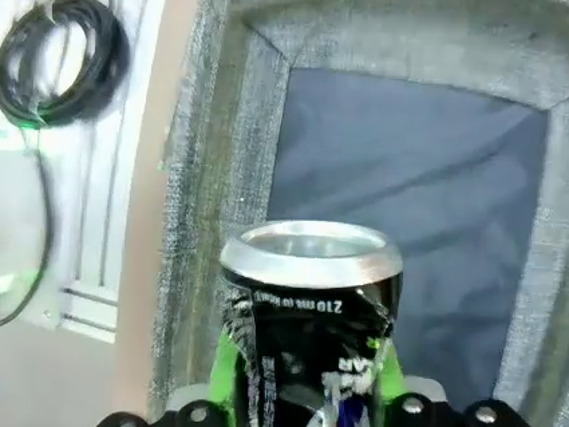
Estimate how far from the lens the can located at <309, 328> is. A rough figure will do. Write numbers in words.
Eleven centimetres.
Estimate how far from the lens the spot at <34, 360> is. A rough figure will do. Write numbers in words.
Fifty-seven centimetres.
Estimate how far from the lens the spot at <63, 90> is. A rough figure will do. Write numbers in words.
Forty-four centimetres.
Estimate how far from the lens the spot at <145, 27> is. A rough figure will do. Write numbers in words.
Forty-five centimetres.
